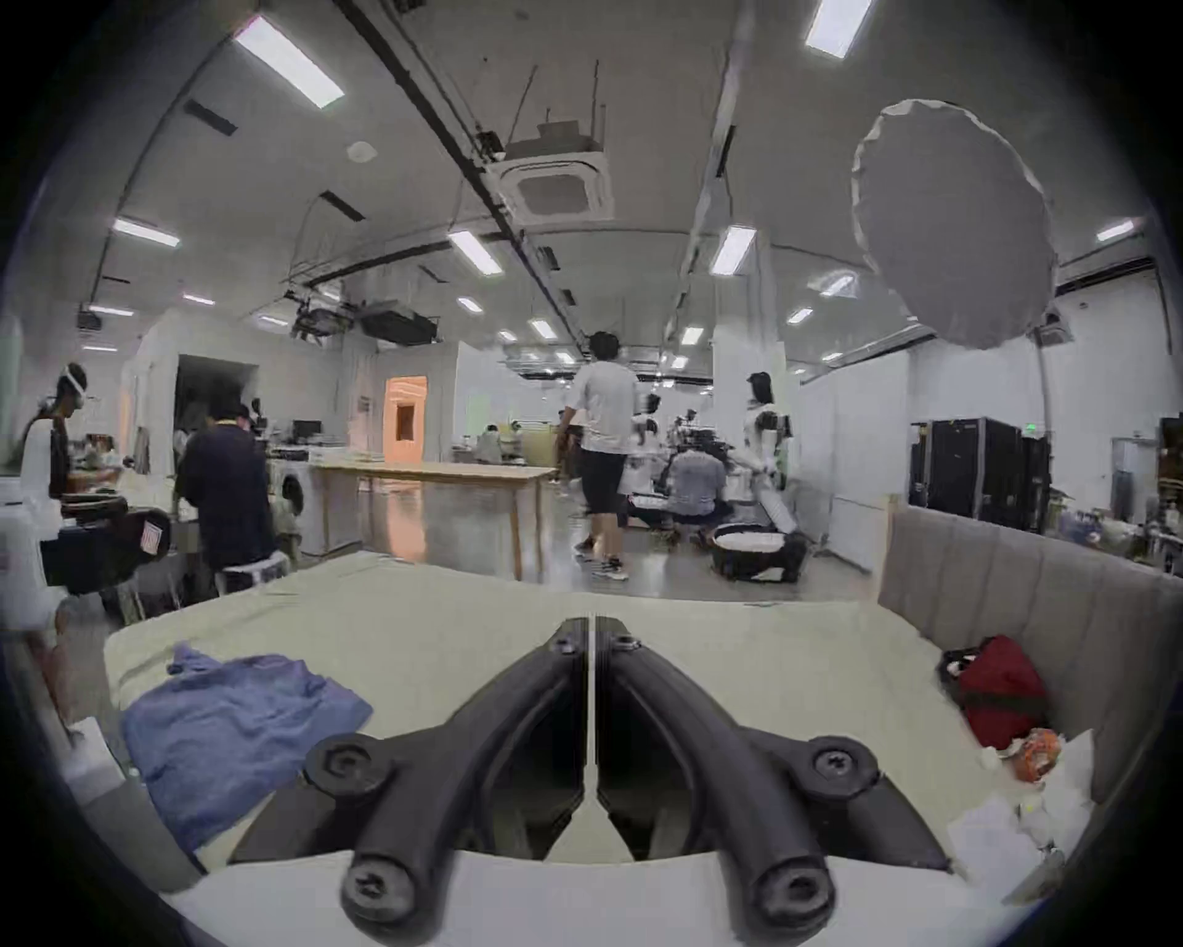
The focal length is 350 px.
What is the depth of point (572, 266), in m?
6.689
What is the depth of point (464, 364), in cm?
690.0
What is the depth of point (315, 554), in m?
2.120
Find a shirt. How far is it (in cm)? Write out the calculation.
Pixel: (605, 393)
Edge pixels: (593, 451), (614, 362)
Span in the image = √((614 - 593)² + (451 - 362)²) = 91 px
Physical span ≈ 64.5 cm
Depth = focal length · physical span / span in the image = 350 · 64.5 / 91 = 248.1 cm
